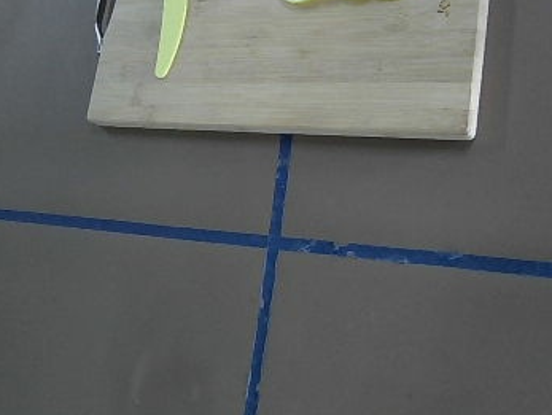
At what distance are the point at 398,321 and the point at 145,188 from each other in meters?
0.239

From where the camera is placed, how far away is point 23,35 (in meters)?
0.710

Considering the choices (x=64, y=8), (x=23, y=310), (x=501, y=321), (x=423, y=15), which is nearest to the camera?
(x=501, y=321)

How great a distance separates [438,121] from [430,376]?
166 millimetres

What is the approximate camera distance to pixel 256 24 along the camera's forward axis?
571mm

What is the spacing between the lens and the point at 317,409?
51.4 centimetres

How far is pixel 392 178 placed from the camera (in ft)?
1.698

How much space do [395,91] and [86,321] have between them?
313mm

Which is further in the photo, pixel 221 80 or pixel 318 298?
pixel 221 80

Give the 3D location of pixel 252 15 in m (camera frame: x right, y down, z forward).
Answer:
(-0.019, -0.153, 0.574)

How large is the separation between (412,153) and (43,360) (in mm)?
350

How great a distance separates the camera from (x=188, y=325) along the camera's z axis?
0.570m

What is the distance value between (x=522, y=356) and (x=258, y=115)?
24.9 centimetres

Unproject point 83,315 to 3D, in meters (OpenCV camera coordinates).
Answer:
(-0.158, 0.088, 0.616)

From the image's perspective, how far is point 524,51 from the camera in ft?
1.612

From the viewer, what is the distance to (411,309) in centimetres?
49.7

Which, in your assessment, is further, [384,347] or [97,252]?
[97,252]

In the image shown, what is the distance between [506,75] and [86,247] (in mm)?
365

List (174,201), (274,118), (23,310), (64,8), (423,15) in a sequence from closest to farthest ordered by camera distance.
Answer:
1. (423,15)
2. (274,118)
3. (174,201)
4. (23,310)
5. (64,8)

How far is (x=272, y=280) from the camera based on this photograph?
545mm

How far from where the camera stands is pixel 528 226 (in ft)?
1.549

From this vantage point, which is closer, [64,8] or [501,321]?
[501,321]

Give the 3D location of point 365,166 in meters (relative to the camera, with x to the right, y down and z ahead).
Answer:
(0.064, -0.030, 0.528)
